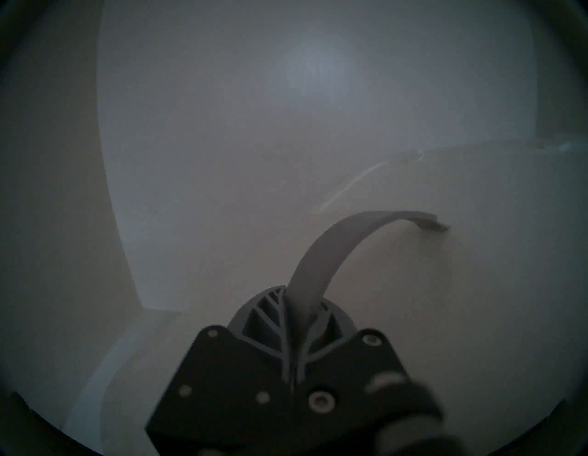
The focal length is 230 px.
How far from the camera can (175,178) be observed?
1.410 ft

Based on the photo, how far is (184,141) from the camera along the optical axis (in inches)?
15.81

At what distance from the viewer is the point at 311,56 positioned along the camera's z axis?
0.343m

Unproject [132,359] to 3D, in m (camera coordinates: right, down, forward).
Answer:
(-0.350, 0.291, 0.420)

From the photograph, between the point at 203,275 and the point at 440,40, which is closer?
the point at 440,40

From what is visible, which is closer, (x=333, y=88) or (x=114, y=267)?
(x=333, y=88)

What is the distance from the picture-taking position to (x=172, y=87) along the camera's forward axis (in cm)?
36.2

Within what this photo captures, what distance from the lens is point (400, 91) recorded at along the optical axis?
0.363m

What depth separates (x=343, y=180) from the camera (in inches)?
17.07

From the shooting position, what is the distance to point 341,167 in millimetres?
423

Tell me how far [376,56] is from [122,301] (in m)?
0.750

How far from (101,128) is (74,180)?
4.84 inches

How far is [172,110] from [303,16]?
280 millimetres

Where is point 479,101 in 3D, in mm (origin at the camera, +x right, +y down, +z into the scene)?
(364, -245, 359)

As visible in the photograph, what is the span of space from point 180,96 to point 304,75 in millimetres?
224

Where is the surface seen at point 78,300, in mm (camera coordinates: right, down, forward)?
(-416, 143, 355)

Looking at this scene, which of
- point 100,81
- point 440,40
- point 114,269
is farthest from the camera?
point 114,269

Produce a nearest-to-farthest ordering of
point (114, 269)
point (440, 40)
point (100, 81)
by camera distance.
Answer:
point (440, 40)
point (100, 81)
point (114, 269)

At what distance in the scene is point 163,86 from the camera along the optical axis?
361 mm

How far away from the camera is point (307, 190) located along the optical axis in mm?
441

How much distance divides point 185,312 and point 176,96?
1.672 ft

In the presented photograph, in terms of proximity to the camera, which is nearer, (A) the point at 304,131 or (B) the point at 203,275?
(A) the point at 304,131

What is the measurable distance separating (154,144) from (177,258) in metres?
0.253
